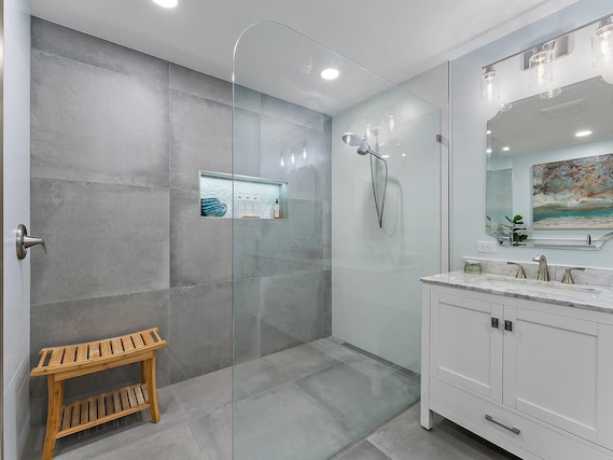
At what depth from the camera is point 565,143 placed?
162cm

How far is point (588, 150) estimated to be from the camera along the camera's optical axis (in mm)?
1539

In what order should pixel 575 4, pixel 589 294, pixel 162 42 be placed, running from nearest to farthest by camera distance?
pixel 589 294
pixel 575 4
pixel 162 42

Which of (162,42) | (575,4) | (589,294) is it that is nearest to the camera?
(589,294)

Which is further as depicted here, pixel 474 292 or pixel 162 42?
pixel 162 42

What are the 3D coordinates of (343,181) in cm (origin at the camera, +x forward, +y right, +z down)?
(173, 23, -30)

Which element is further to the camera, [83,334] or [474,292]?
[83,334]

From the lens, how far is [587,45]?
1.54 metres

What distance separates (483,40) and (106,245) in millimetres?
2936

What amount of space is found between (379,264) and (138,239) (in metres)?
1.76

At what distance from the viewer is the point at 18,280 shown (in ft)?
4.90

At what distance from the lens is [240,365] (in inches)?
55.4

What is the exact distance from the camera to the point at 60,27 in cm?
183

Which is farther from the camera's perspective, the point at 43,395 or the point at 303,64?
the point at 43,395

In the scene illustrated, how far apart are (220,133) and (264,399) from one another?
202cm

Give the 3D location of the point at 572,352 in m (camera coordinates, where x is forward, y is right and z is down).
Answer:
(1.19, 1.15, 0.53)

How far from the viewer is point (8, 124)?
1301 mm

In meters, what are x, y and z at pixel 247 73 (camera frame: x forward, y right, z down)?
(1.40, -0.29, -0.77)

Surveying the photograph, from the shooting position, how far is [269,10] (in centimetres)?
167

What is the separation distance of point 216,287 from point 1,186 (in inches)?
58.1

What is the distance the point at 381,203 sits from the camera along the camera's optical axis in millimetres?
1944

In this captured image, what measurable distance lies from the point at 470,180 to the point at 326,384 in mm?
1725

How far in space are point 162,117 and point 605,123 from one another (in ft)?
9.23
